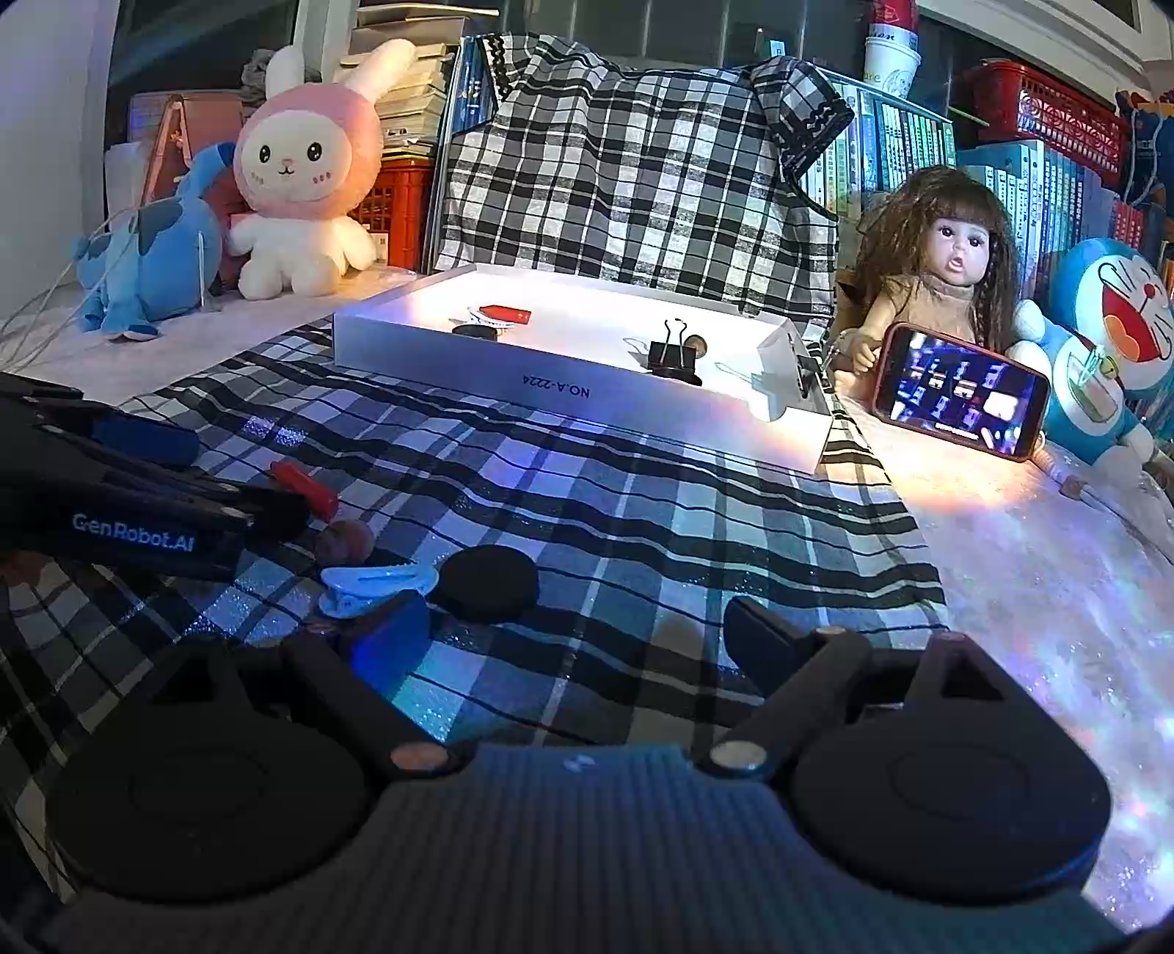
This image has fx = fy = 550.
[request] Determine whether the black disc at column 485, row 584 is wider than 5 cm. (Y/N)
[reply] N
